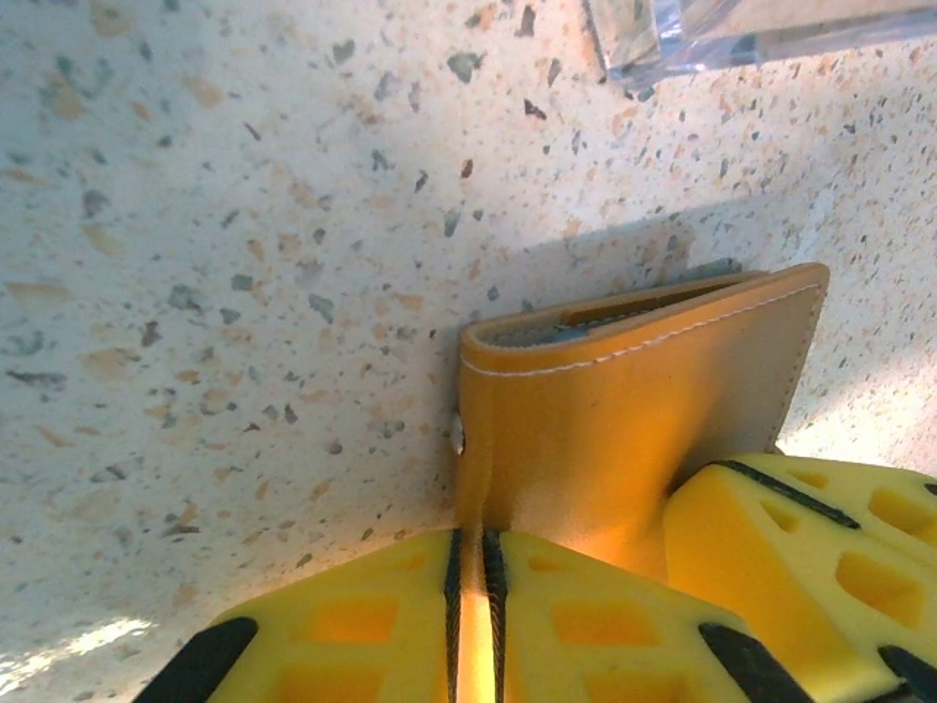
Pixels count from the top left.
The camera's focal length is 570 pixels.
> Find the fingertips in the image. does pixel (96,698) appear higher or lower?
lower
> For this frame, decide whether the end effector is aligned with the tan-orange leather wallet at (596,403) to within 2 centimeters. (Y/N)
N
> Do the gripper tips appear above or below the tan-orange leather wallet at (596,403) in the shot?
below
